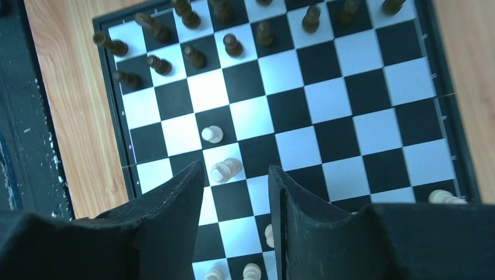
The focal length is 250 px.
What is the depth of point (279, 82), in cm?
23.3
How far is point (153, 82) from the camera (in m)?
0.250
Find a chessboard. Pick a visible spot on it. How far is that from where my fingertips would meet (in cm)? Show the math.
Where the fingertips would meet: pixel (234, 168), depth ≈ 14.9 cm
Chessboard: pixel (330, 103), depth ≈ 22.7 cm
Forward = object depth − fingertip depth = 22.7 − 14.9 = 7.8 cm
Right of the fingertips ≈ 8.4 cm
Down from the fingertips ≈ -5.0 cm
Total distance = √(forward² + right² + down²) = √(7.8² + 8.4² + (-5.0)²) = 12.5 cm
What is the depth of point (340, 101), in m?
0.226
